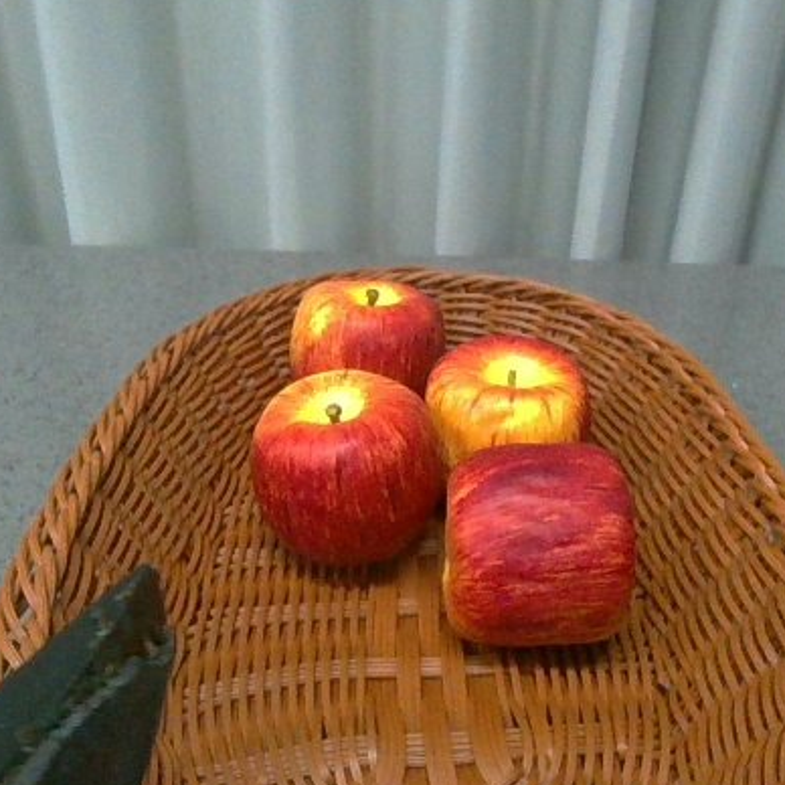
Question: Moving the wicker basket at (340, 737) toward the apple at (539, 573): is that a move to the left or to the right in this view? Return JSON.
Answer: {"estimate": "right"}

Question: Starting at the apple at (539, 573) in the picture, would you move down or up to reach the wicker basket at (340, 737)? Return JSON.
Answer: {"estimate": "down"}

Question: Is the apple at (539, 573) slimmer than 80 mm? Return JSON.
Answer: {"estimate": true}

